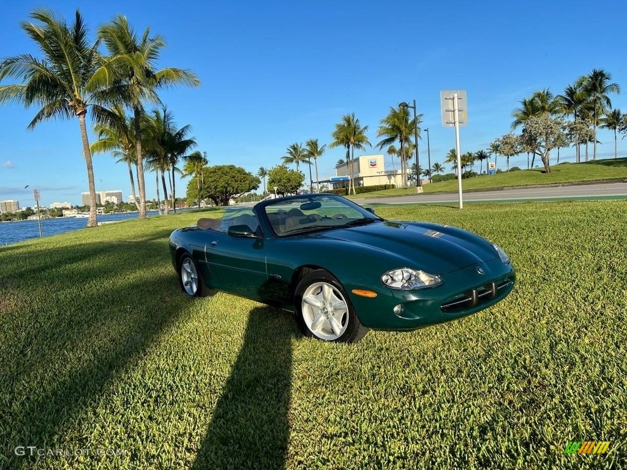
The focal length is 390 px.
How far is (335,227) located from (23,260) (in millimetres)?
7772

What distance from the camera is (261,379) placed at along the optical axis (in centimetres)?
256

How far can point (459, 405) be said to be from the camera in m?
2.09

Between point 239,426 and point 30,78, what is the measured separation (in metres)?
23.3

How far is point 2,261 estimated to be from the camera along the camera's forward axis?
27.6ft

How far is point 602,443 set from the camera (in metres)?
1.71

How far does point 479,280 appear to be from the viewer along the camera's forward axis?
281 cm

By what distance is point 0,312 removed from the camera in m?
4.41

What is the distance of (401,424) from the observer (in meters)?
1.98

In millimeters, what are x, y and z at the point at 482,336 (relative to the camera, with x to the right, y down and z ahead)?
(1251, 754, 2857)

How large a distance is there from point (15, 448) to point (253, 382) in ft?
4.20

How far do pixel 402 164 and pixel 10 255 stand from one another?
46.2m

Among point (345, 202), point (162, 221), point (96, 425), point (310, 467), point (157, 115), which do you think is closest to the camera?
point (310, 467)

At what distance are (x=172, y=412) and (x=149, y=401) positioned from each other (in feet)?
0.75

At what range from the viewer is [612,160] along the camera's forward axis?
3941cm

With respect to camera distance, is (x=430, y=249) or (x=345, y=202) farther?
(x=345, y=202)

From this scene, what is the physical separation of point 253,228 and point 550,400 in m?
2.74

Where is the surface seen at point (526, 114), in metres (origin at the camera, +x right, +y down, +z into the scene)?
(26.41, -14.97, 47.84)

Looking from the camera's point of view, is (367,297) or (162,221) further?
(162,221)

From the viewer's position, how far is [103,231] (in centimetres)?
1653

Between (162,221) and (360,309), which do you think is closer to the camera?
(360,309)

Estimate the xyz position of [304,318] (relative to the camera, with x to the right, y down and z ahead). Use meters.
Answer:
(-0.07, 0.67, 3.12)

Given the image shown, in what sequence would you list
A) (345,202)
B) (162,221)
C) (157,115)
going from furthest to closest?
1. (157,115)
2. (162,221)
3. (345,202)
